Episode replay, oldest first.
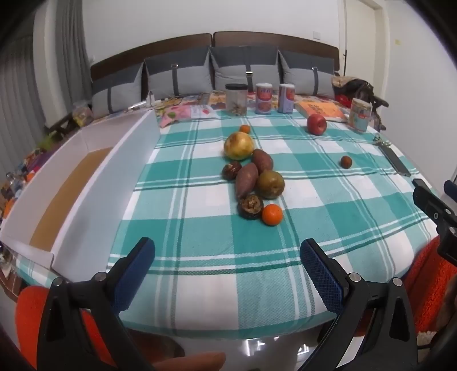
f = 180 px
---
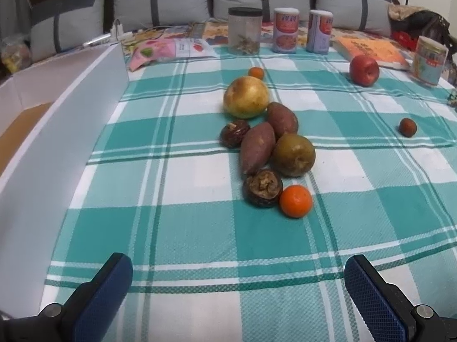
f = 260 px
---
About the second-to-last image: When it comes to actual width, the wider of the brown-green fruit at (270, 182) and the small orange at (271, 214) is the brown-green fruit.
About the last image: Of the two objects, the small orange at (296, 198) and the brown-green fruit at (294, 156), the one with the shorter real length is the small orange.
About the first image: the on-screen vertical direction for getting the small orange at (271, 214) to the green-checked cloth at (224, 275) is down
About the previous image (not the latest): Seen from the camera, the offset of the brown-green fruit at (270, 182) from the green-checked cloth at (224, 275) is 3 inches to the right, 5 inches up and 3 inches forward.
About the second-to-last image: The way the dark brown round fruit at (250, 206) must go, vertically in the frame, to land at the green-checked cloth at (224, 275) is down.
